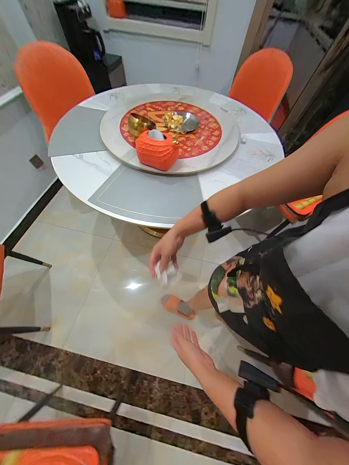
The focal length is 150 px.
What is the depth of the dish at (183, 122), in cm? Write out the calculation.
Opposite edges: (163, 122), (199, 122)
Real size: about 21.0 cm
Size in the image = 199 - 163 = 36 px
Distance from the camera = focal length * real size / size in the image = 150 * 21.0 / 36 = 87.5 cm
